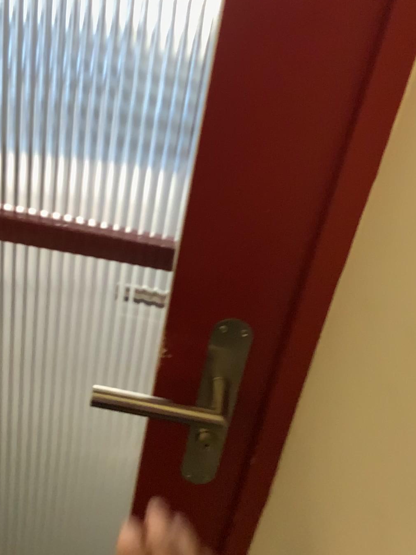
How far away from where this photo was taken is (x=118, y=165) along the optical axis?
1.47 m

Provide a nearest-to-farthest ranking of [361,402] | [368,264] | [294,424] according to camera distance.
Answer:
[361,402] → [368,264] → [294,424]

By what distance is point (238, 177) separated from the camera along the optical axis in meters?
0.54

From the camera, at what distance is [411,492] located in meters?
0.34

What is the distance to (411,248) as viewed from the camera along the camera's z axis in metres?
0.40

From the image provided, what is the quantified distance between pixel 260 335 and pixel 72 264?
6.63 feet

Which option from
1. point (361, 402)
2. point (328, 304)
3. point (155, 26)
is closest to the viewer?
point (361, 402)

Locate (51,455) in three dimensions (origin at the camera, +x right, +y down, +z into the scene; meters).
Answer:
(-0.42, 0.48, 1.79)

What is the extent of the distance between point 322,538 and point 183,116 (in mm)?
919

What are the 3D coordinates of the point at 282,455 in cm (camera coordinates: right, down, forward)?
(8, 18, 67)

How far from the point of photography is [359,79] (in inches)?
19.1

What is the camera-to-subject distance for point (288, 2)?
462 millimetres

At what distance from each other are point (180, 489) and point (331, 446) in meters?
0.32

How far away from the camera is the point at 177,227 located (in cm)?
128

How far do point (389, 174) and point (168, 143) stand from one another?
88cm

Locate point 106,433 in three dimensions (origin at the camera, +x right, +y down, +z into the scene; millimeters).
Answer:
(-286, 439, 1878)

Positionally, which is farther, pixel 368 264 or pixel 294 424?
pixel 294 424

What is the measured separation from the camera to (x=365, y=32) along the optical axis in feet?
1.53

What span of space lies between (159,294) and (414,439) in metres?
1.74

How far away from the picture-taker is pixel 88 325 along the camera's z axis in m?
2.25

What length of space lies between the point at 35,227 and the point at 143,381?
150 cm
